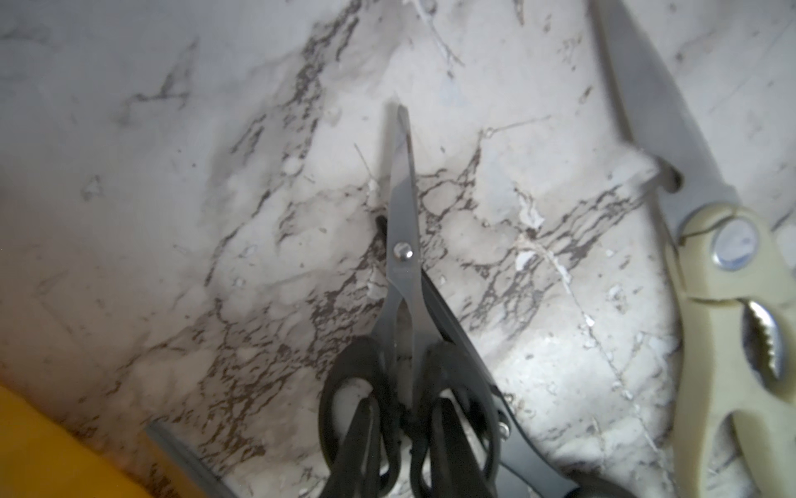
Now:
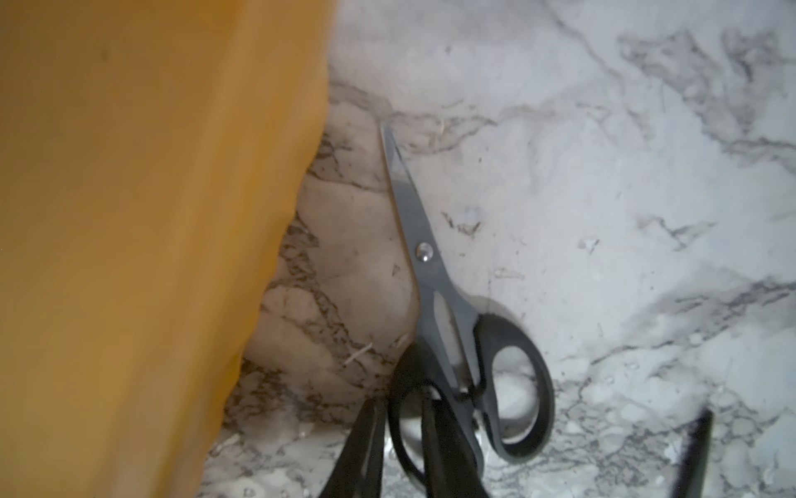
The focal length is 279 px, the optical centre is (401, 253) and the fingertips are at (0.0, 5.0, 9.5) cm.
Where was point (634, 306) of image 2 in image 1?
[194, 197]
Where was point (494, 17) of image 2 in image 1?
out of view
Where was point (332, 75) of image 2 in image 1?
out of view
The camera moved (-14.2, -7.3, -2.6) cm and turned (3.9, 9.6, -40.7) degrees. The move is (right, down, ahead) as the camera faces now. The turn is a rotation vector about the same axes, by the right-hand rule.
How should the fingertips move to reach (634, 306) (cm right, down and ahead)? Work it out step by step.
In image 1: (194, 197)
Lens distortion: small
Without the rotation = (194, 197) rotated by (-3.9, -9.6, 40.7) degrees = (217, 60)
Disparity in x = 217 − 634 = -417 px
Pixels from centre = 217 − 401 = -184 px
Depth = (focal length × move right − pixels from centre × move ahead) / disparity = (279 × (-14.2) − (-184) × (-2.6)) / (-417) = (-3961.8 − 478.4) / (-417) = -4440.2 / (-417) = 10.6 cm
Right of the camera = (x − centre x) × depth / focal length = (634 − 401) × 10.6 / 279 = 8.9 cm
Down from the camera = (y − centre y) × depth / focal length = (306 − 253) × 10.6 / 279 = 2.0 cm
Offset = (right, down, depth) − fingertips = (8.9, 2.0, 10.6) − (0.0, 5.0, 9.5) = (8.9, -3.0, 1.1) cm
Between the fingers? no
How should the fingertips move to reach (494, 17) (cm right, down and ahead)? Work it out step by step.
In image 1: out of view, so can't triangulate
Estimated depth ≈ 8.8 cm
Right of the camera ≈ 2.9 cm
Down from the camera ≈ -7.0 cm
Offset = (right, down, depth) − fingertips = (2.9, -7.0, 8.8) − (0.0, 5.0, 9.5) = (2.9, -12.0, -0.7) cm
Between the fingers? no
